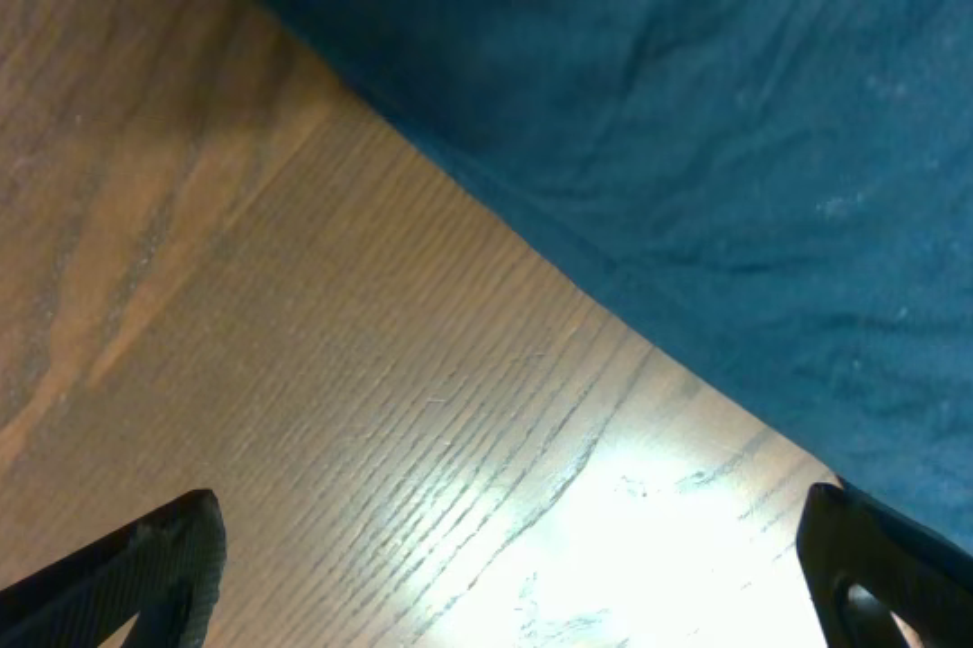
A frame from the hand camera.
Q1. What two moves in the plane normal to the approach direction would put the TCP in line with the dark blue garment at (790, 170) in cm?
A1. right by 10.1, then up by 3.4

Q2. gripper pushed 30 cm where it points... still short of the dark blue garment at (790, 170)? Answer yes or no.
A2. No

